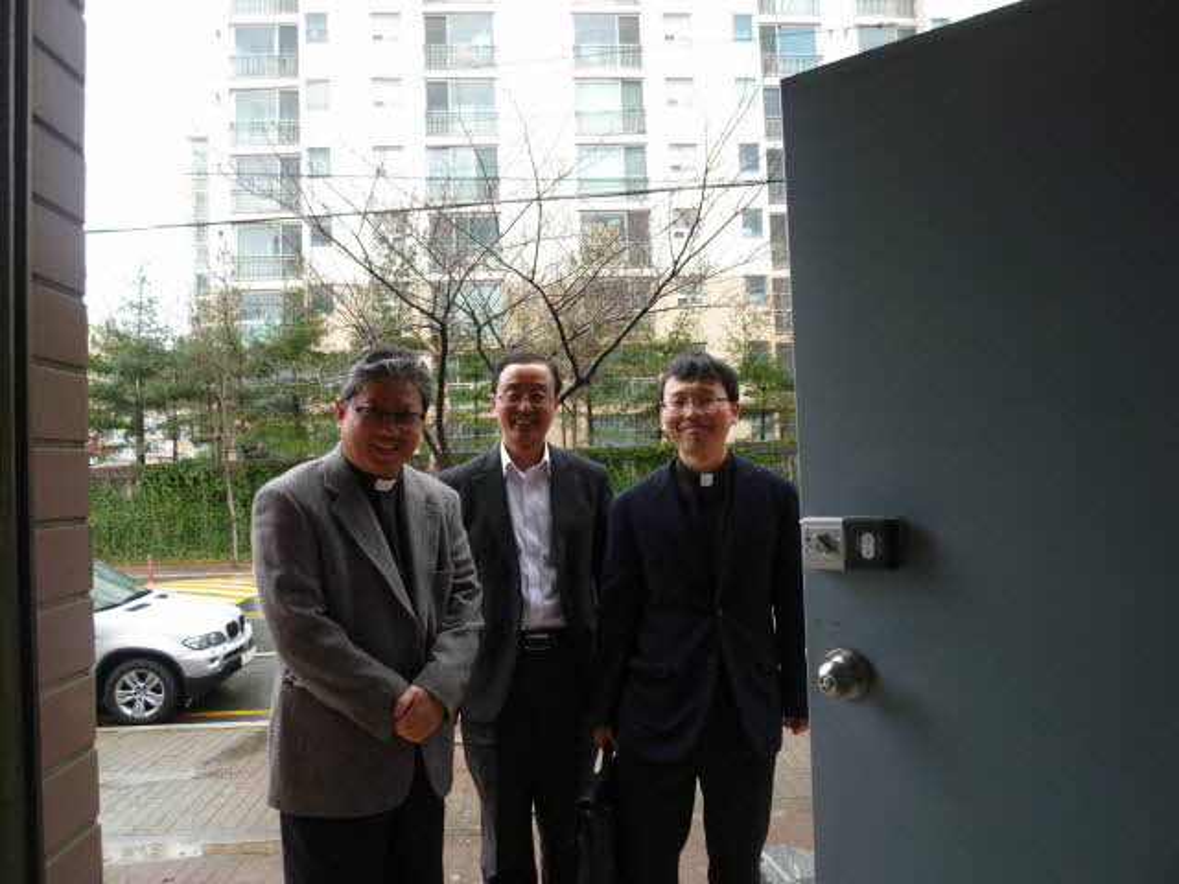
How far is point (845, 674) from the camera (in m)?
1.13
